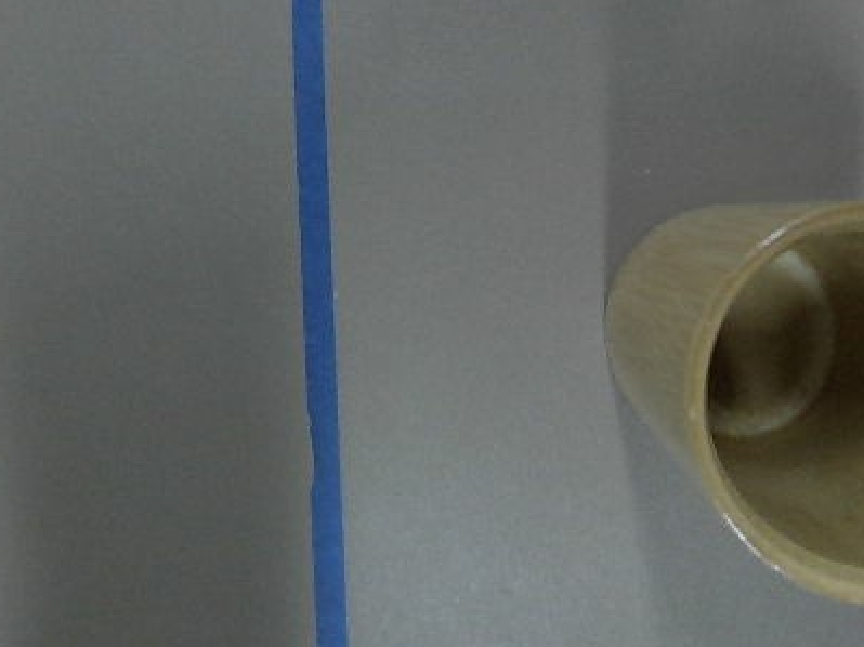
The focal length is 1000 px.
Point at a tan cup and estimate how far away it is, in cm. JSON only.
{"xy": [858, 373], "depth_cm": 30.4}
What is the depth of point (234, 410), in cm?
32.7
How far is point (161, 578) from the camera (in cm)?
32.5
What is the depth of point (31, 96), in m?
0.326
